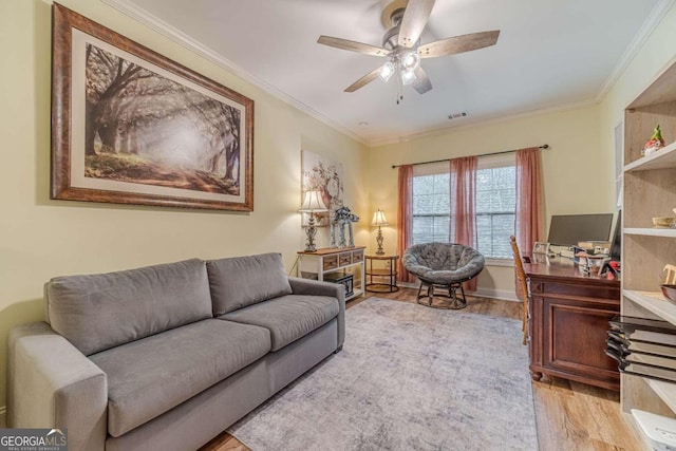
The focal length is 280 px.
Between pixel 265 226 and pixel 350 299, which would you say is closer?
pixel 265 226

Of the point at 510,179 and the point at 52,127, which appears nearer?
the point at 52,127

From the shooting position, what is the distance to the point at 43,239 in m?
1.75

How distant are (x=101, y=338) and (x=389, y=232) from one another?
459 cm

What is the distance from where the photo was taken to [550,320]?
79.4 inches

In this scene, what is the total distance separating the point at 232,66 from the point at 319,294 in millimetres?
2443

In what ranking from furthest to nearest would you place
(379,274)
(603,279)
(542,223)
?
(379,274)
(542,223)
(603,279)

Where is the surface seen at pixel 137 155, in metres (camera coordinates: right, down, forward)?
(-1.52, -0.53, 2.16)

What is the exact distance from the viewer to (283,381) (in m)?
1.95

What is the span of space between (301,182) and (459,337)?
2.67 m

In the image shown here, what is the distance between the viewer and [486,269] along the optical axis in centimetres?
451

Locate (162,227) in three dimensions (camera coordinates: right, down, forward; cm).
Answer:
(-145, 2, 234)

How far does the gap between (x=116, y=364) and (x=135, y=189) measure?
1311 mm

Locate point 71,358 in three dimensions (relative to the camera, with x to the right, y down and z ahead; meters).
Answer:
(-1.11, 0.56, 1.19)

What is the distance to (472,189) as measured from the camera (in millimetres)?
4527

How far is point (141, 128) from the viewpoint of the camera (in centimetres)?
217

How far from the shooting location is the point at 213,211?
2.75m

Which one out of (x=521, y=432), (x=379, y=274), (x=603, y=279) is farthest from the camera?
(x=379, y=274)

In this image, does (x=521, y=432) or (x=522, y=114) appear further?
(x=522, y=114)

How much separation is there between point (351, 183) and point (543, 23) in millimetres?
3314

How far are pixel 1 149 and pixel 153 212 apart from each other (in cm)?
87

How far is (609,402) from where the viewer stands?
5.95ft

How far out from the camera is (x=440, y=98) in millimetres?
3674
